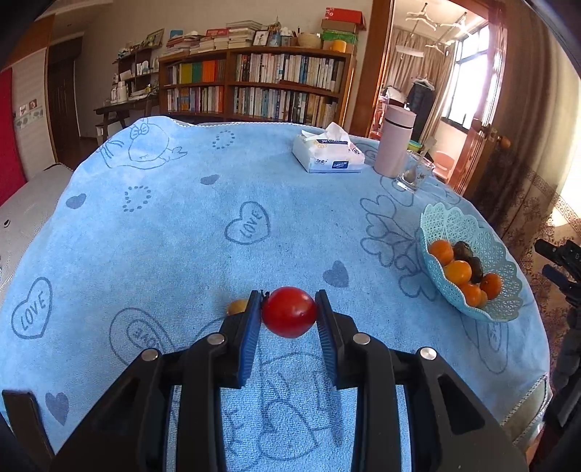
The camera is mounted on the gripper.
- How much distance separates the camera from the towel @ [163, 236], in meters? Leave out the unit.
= 0.248
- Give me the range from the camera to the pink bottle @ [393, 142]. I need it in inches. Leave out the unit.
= 15.8
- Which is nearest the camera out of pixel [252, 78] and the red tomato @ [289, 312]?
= red tomato @ [289, 312]
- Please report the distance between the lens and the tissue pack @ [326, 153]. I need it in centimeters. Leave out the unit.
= 39.1
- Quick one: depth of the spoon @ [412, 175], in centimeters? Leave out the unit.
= 41.7
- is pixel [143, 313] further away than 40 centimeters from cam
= no
